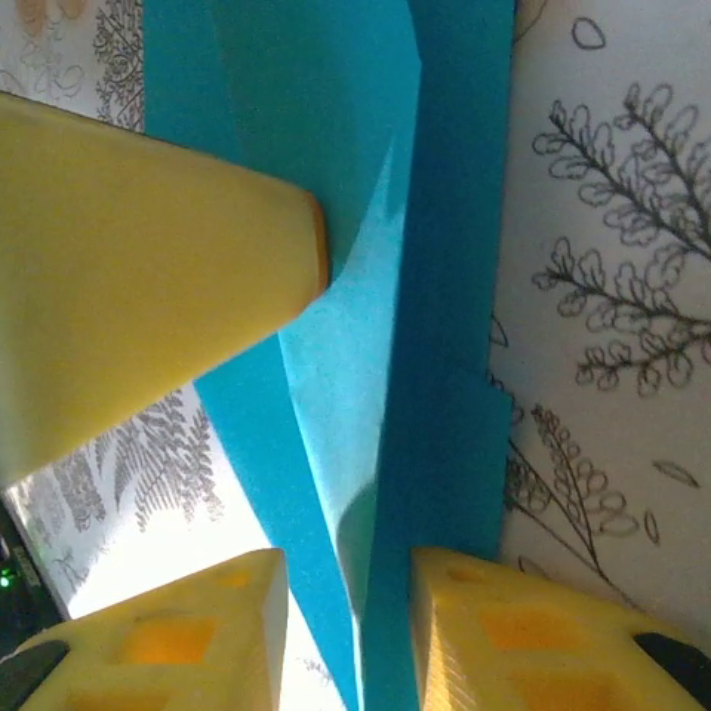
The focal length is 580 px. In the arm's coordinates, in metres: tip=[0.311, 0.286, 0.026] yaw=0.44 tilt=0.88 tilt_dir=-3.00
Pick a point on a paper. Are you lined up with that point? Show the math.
Paper: pixel (366, 222)
Going straight down, the gripper lands at: (370, 563)
Error right in the picture ≈ 0.000 m
Error up in the picture ≈ 0.055 m
Picture right, in the arm's axes = (cos(yaw), sin(yaw)) = (cos(0.44), sin(0.44)) = (0.905, 0.426)
Picture up, in the arm's axes = (-sin(yaw), cos(yaw)) = (-0.426, 0.905)
Move = error right × picture right + error up × picture up = 0.000 × (0.905, 0.426) + 0.055 × (-0.426, 0.905) = (-0.023, 0.050) m
New position = tip + move = (0.311, 0.286) + (-0.023, 0.050) = (0.288, 0.336) m
Length of the move = √((-0.023)² + 0.050²) = 0.055 m
Lined up (within 0.02 m)? 0.055 ≥ 0.02, so no
